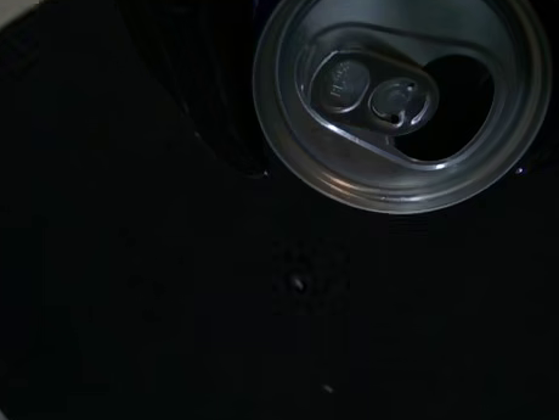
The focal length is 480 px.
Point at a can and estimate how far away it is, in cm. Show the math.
Location: (402, 68)
Opposite edges: (254, 70), (551, 70)
Apparent span = 551 - 254 = 297 px
True span: about 4.9 cm
Depth = focal length * true span / apparent span = 480 * 4.9 / 297 = 7.9 cm
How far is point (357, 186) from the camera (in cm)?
9.6
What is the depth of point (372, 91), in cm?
8.4
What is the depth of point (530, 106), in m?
0.083
